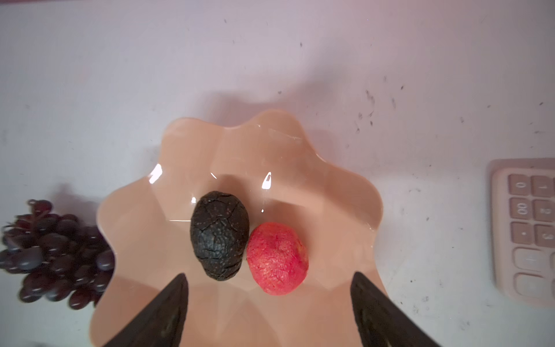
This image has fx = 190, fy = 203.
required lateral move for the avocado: Left
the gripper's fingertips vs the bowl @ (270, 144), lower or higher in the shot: Lower
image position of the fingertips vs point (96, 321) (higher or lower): Higher
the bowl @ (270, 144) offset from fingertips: 0 cm to the left; 2 cm up; 13 cm forward
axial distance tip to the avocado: 7 cm
